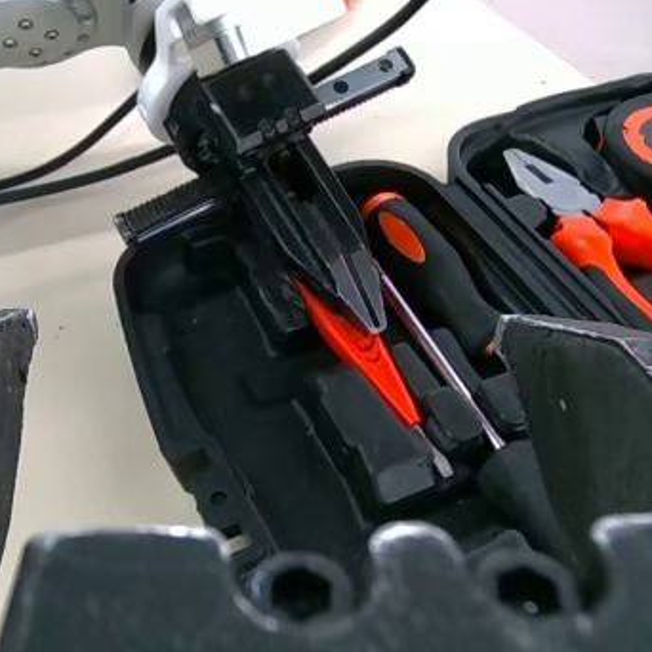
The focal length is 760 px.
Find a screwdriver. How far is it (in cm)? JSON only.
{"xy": [424, 264], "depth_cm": 28.2}
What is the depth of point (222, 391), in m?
0.271
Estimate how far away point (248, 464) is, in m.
0.249
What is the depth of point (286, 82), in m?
0.245
